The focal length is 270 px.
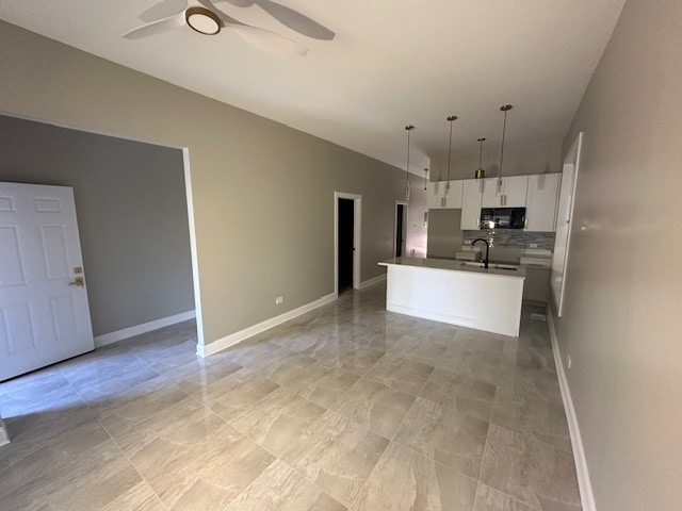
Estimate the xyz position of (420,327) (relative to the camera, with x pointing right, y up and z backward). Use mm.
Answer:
(1144, -1037, -3953)

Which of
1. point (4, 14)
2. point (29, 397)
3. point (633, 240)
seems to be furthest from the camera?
point (29, 397)

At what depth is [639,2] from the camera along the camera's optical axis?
1412mm

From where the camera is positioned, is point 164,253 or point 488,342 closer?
point 488,342

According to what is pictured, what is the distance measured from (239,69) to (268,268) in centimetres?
234

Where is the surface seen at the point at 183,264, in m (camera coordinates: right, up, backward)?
(-2.50, -0.14, -4.36)

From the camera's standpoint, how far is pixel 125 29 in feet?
6.32

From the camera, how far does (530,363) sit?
9.71 feet

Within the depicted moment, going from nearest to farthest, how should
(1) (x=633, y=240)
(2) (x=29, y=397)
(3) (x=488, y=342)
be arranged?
(1) (x=633, y=240)
(2) (x=29, y=397)
(3) (x=488, y=342)

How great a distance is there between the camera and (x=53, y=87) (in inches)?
79.4

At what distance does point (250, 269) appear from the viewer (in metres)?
3.64

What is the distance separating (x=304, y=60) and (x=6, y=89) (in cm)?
205

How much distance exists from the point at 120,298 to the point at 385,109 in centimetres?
419

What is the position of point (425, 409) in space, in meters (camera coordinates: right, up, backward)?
(0.70, -1.28, -2.27)

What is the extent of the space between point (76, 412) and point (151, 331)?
1746mm

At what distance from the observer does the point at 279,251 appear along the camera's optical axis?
4043 mm

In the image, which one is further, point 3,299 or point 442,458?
point 3,299

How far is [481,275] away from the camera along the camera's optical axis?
374 cm

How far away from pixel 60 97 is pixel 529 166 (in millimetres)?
6262

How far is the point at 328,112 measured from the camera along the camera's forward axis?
345cm

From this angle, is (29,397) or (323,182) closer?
(29,397)

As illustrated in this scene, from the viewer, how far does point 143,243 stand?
3832 millimetres

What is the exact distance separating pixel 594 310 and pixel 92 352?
491 centimetres
